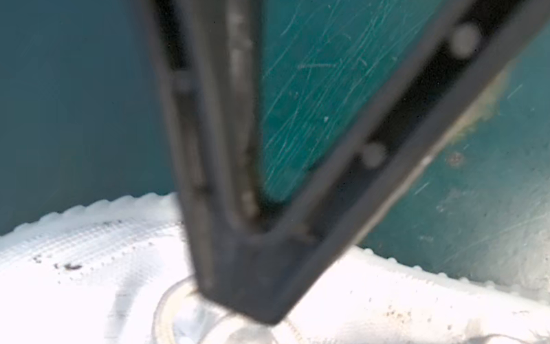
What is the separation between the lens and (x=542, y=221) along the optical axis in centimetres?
17.2

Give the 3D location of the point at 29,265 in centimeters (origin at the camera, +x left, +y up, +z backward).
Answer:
(7.2, -2.7, -14.2)

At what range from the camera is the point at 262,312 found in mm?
73

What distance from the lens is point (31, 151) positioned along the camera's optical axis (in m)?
0.194

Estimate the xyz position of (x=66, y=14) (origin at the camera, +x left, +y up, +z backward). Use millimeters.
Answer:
(82, 55, -206)

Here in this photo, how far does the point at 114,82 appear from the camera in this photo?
0.650 ft

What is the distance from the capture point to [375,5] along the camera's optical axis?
197 mm

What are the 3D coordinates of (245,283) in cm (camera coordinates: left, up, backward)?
(0.5, -1.7, -7.2)

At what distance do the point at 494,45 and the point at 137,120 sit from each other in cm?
16.4

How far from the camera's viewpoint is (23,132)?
0.643ft

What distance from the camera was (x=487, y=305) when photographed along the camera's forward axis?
120 millimetres

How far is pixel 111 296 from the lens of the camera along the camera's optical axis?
0.452ft

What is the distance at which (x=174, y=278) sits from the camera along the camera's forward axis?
0.135 meters

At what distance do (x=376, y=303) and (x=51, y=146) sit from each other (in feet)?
0.461

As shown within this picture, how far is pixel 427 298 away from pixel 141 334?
0.084 metres
